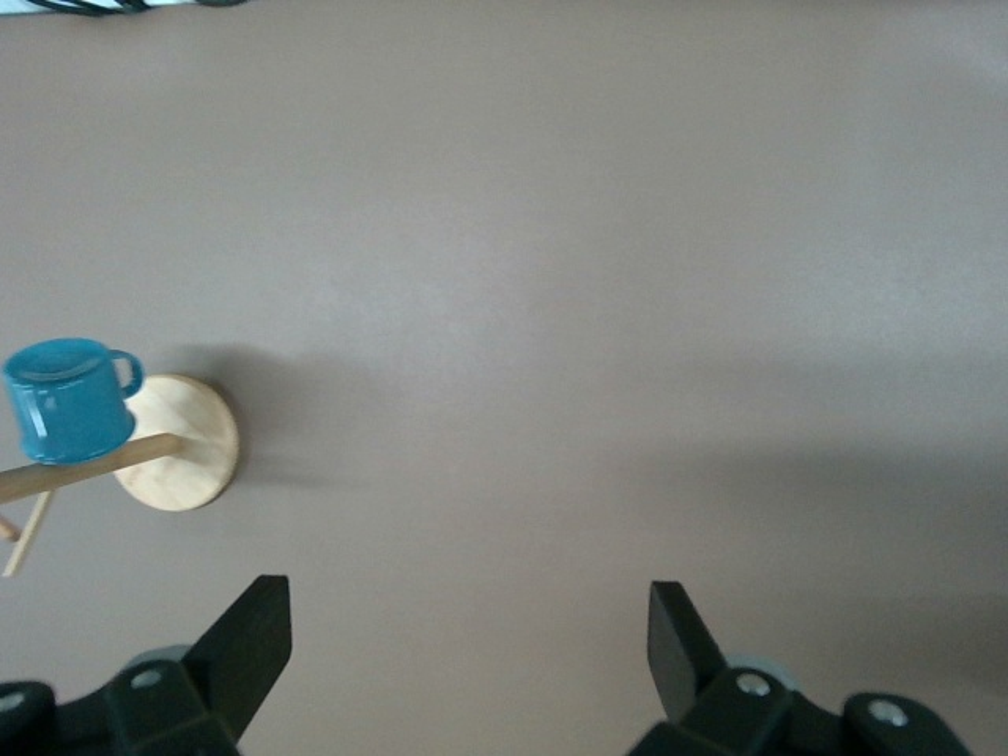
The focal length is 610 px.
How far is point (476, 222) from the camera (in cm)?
53.3
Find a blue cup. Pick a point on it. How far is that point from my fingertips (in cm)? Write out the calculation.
Where the fingertips would meet: at (470, 615), depth ≈ 16.4 cm
Blue cup: at (68, 392), depth ≈ 41.7 cm
Forward = object depth - fingertip depth = 41.7 - 16.4 = 25.3 cm
Right of the fingertips ≈ -29.3 cm
Down from the fingertips ≈ -5.7 cm
Straight-line distance = sqrt(forward^2 + right^2 + down^2) = sqrt(25.3^2 + (-29.3)^2 + (-5.7)^2) = 39.1 cm
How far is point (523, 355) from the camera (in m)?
0.537
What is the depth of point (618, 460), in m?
0.534
